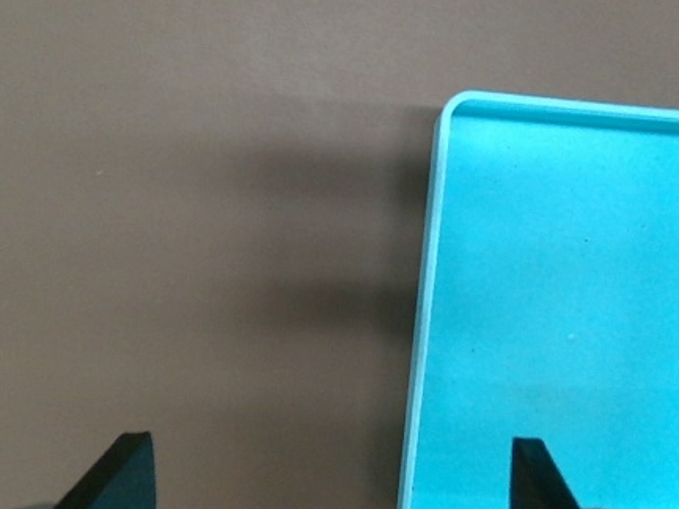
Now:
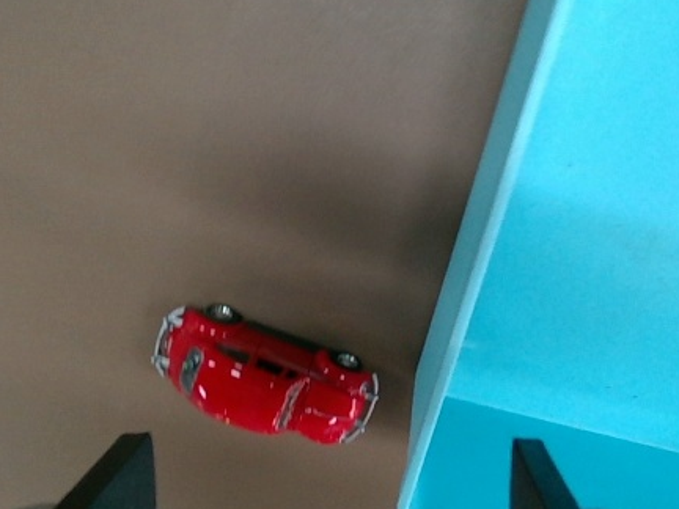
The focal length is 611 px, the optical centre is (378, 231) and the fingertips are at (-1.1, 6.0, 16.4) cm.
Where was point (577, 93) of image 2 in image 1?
[459, 306]
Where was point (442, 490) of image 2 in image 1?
out of view
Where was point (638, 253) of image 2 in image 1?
[531, 399]
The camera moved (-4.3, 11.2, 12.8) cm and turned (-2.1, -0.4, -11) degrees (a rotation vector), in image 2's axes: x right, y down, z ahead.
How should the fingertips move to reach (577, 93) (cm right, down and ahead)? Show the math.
In image 1: (459, 306)
Lens distortion: small
Without the rotation = (459, 306) rotated by (2.1, 0.4, 11) degrees = (449, 298)
Shift in y = 298 - 93 = 205 px
Pixels from centre = 298 - 231 = 67 px
Depth = (focal length · move down - pixels from centre · move ahead) / shift = (611 · 11.2 - 67 · 12.8) / 205 = (6843.2 - 857.6) / 205 = 5985.6 / 205 = 29.2 cm
Right of the camera = (x - centre x) · depth / focal length = (577 - 378) · 29.2 / 611 = 9.5 cm
Down from the camera = (y - centre y) · depth / focal length = (93 - 231) · 29.2 / 611 = -6.6 cm
Offset = (right, down, depth) - fingertips = (9.5, -6.6, 29.2) - (-1.1, 6.0, 16.4) = (10.6, -12.6, 12.8) cm
Between the fingers? no
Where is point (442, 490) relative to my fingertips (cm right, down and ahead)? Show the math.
In image 1: out of view, so can't triangulate
Depth by eye ≈ 25.8 cm
Right of the camera = (x - centre x) · depth / focal length = (442 - 378) · 25.8 / 611 = 2.7 cm
Down from the camera = (y - centre y) · depth / focal length = (490 - 231) · 25.8 / 611 = 10.9 cm
Offset = (right, down, depth) - fingertips = (2.7, 10.9, 25.8) - (-1.1, 6.0, 16.4) = (3.8, 4.9, 9.4) cm
Between the fingers? no
